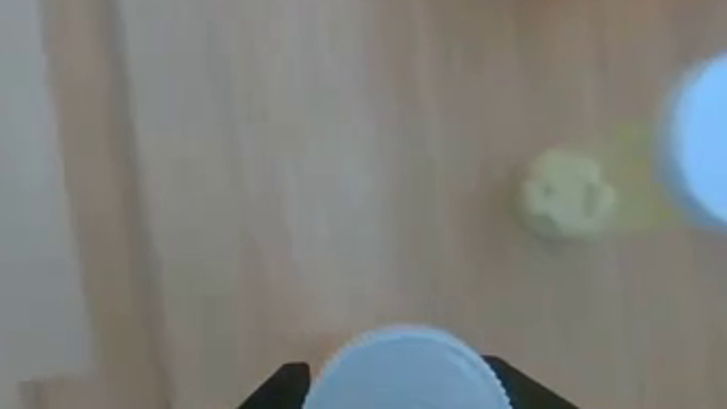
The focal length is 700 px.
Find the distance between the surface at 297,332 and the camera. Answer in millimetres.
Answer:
Around 152 millimetres
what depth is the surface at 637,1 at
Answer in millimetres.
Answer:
Around 177 millimetres
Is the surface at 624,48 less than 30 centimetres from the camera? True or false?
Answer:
True
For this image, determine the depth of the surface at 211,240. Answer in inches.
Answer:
Around 6 inches
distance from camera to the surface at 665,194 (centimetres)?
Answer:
Around 11 centimetres
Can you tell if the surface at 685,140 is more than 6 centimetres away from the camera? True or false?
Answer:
True
